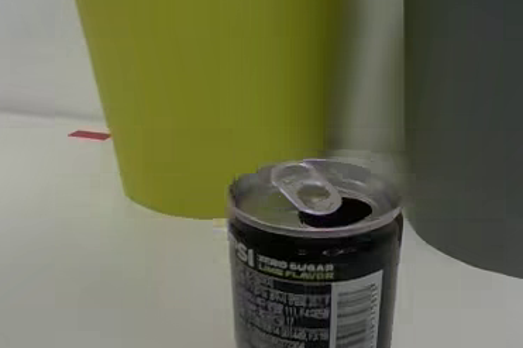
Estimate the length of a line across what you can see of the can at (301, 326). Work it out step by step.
Real span ≈ 4.7 cm
Endpoints: (236, 326), (391, 326)
Span in the image = 391 - 236 = 155 px
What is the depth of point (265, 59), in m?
0.337
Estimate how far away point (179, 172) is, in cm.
36.7
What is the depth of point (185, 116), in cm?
34.6
